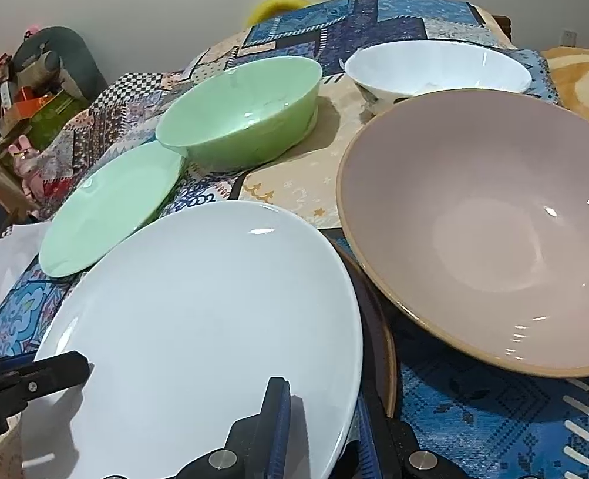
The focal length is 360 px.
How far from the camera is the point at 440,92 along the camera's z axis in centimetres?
16.7

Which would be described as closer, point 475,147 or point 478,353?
point 478,353

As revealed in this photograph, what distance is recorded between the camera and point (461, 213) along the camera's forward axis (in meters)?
0.173

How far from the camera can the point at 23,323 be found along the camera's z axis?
0.260m

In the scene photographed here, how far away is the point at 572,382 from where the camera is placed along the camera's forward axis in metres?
0.096

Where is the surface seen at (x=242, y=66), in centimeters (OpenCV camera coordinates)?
(-4.9, -16.5, 31.3)

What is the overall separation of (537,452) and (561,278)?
8.1 cm

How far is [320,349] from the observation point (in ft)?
0.406

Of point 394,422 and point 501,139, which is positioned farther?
point 501,139

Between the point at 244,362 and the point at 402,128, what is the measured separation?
5.04 inches

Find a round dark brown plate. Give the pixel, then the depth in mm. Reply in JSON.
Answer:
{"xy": [380, 346], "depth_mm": 119}

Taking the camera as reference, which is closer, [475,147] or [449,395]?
[449,395]

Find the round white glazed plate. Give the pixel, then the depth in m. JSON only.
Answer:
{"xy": [204, 337], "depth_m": 0.156}

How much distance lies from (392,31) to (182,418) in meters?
0.569

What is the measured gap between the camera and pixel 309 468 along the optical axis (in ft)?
0.297

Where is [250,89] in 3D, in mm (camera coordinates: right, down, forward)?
(-41, -140, 315)

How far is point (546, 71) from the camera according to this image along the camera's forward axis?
243 mm

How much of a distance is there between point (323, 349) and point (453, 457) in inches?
2.34

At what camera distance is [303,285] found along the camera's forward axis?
0.145m
